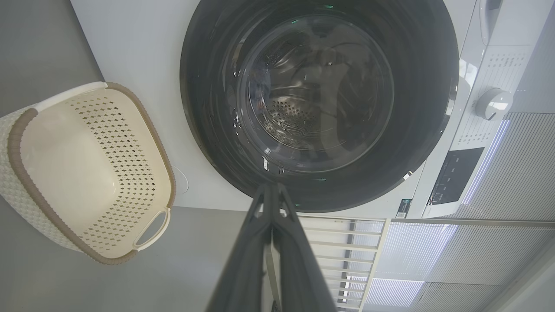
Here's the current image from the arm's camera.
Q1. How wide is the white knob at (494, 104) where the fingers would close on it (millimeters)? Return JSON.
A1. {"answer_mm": 52}

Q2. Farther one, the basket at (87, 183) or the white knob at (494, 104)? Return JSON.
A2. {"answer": "basket"}

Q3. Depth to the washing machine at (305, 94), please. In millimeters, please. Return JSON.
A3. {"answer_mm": 399}

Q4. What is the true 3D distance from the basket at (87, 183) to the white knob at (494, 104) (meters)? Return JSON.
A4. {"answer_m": 0.757}

